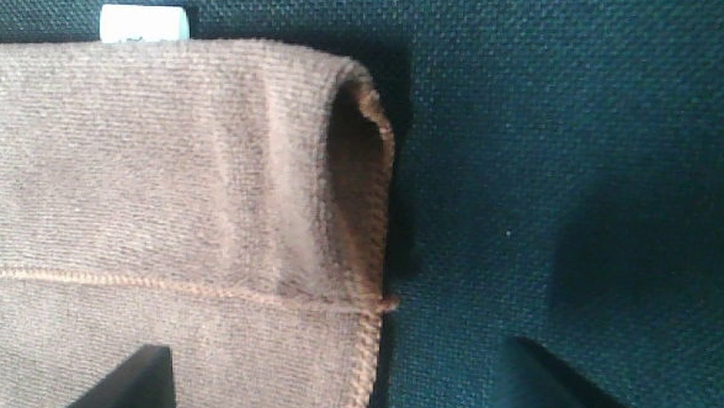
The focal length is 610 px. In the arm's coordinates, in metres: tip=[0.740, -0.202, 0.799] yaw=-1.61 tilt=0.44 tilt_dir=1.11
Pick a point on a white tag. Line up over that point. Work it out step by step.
White tag: at (144, 21)
Where the gripper would land: (368, 346)
Gap right in the image ≈ -0.067 m
Gap up in the image ≈ 0.075 m
Image right, in the arm's axes = (cos(yaw), sin(yaw)) = (cos(-1.61), sin(-1.61)) = (-0.039, -0.999)
Image up, in the arm's axes = (-sin(yaw), cos(yaw)) = (0.999, -0.039)
Move = gap right · image right + gap up · image up = -0.067 · (-0.039, -0.999) + 0.075 · (0.999, -0.039) = (0.078, 0.064) m
Target = tip + move = (0.740, -0.202) + (0.078, 0.064) = (0.818, -0.138) m
Length of the move = √(0.078² + 0.064²) = 0.101 m
Lined up already (within 0.02 m)? 0.101 ≥ 0.02, so no
